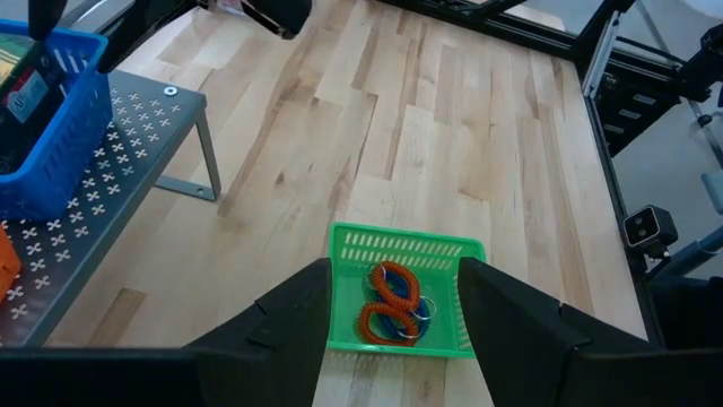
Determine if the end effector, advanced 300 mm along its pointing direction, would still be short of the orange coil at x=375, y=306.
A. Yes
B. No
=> B. No
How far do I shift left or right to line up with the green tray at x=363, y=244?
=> 12 mm left
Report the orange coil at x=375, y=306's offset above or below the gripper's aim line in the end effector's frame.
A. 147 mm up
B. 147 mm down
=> B. 147 mm down
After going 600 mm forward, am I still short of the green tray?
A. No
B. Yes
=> A. No
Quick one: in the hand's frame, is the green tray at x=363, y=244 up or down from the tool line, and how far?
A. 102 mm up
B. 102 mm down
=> B. 102 mm down
